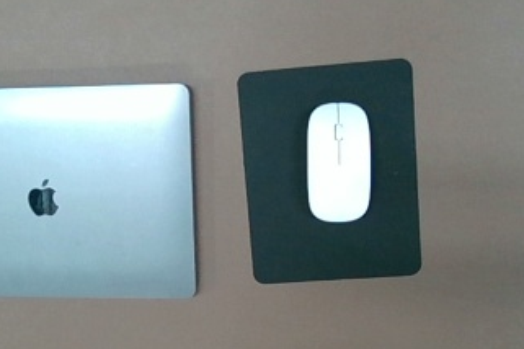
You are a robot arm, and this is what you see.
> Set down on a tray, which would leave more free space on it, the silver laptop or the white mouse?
the white mouse
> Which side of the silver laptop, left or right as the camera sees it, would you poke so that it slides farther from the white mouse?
right
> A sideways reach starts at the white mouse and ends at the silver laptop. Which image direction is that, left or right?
left
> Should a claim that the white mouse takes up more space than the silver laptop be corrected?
yes
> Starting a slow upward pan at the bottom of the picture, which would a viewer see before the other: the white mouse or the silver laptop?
the silver laptop
